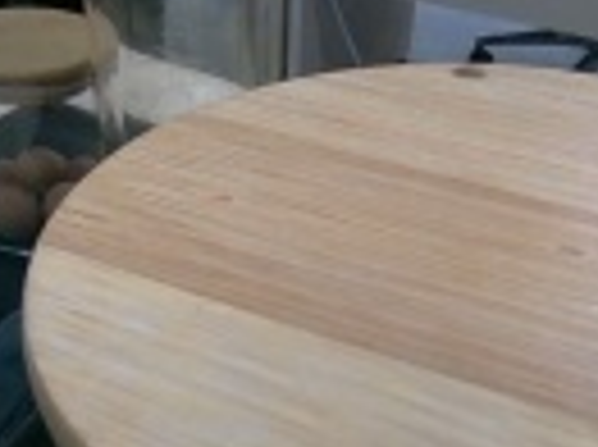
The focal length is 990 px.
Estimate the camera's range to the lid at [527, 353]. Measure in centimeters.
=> 6.3 cm.
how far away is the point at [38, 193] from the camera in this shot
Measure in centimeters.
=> 42.0 cm.
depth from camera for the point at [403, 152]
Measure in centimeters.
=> 8.5 cm.
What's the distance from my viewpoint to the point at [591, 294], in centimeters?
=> 6.8 cm.
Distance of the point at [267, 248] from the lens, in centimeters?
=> 7.4 cm.
